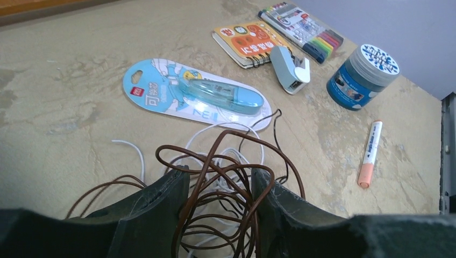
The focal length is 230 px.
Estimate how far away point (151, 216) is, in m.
0.08
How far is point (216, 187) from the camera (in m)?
0.20
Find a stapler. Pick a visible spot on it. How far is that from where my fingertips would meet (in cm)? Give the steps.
Where the fingertips would meet: pixel (219, 170), depth ≈ 14.8 cm
Stapler: pixel (292, 67), depth ≈ 30.0 cm
Forward = object depth − fingertip depth = 30.0 − 14.8 = 15.2 cm
Right of the fingertips ≈ 8.7 cm
Down from the fingertips ≈ -10.8 cm
Straight-line distance = √(forward² + right² + down²) = √(15.2² + 8.7² + (-10.8)²) = 20.6 cm
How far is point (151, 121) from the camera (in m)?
0.23
